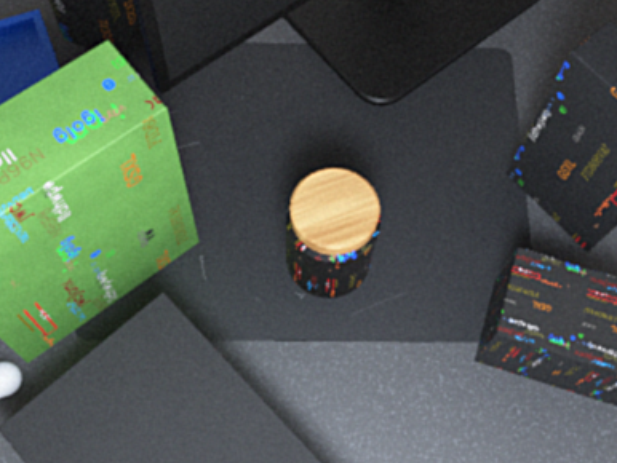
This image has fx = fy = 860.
- The spot at [122, 345] or the spot at [561, 248]: which one is nearer the camera? Reply in plain English.
- The spot at [122, 345] sits closer.
- Is it the case that the spot at [368, 277] lies farther from the camera than the spot at [135, 182]?
- yes
- What's the distance to the spot at [483, 39] from the camera position? Reply in plain English.
- Approximately 76.4 cm.
- What's the as-the-crow-flies distance from the spot at [483, 39] to the spot at [368, 277]? Reply in plain English.
- About 25.0 cm apart.
- Camera distance of the spot at [80, 280]? Reply in plain English.
- 59.6 cm.
- If I'm looking through this camera, how far away is the spot at [552, 283]? Reply in plain English.
- About 60.0 cm.
- Could you work out the distance between the spot at [122, 345] and the spot at [561, 248]? Reply in plain English.
- That's roughly 35.7 cm.
